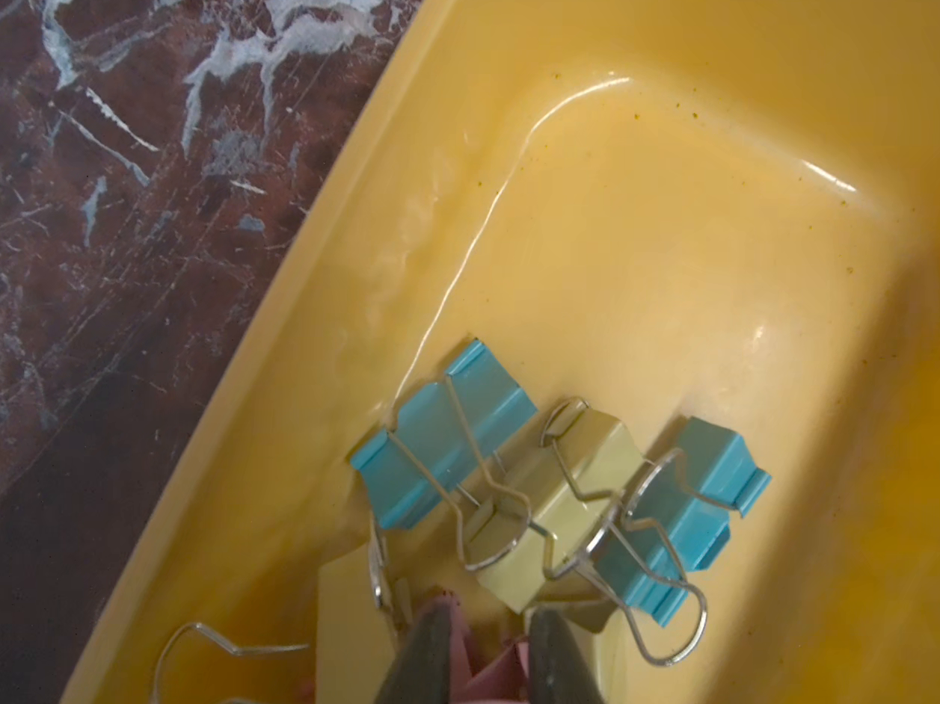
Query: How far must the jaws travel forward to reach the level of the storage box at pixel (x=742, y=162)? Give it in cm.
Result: 10.3
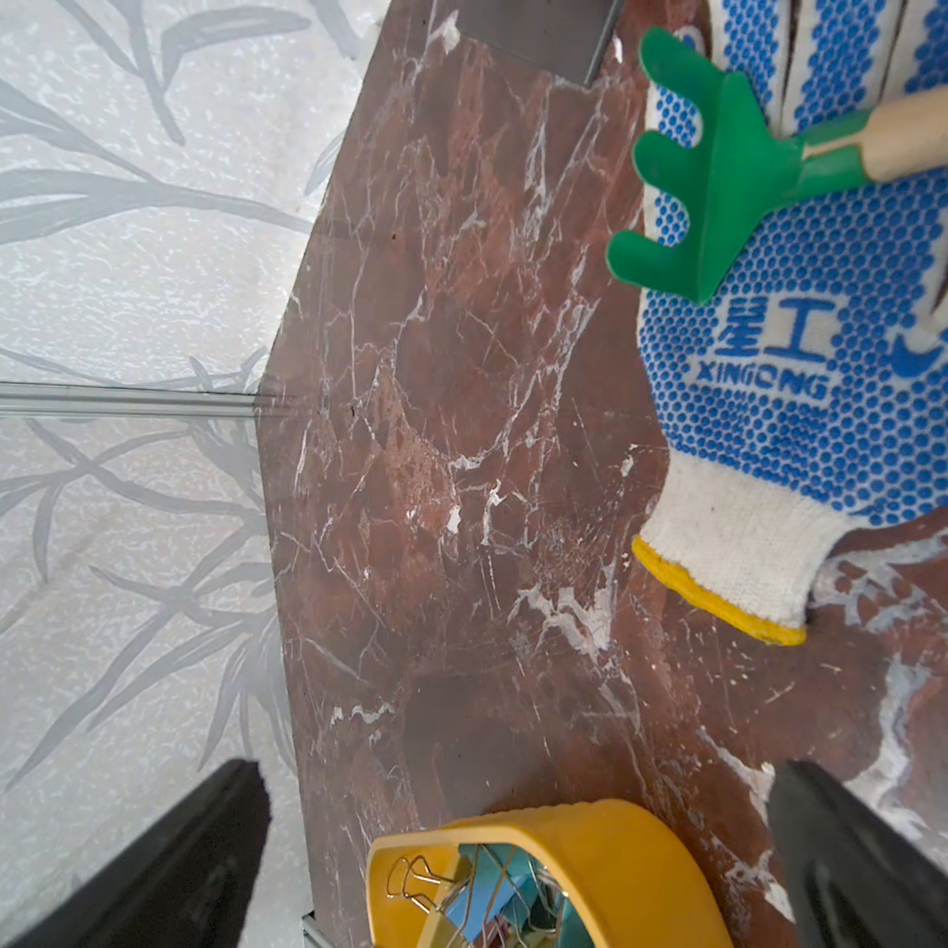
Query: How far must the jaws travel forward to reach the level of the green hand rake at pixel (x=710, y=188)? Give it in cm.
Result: 14.8
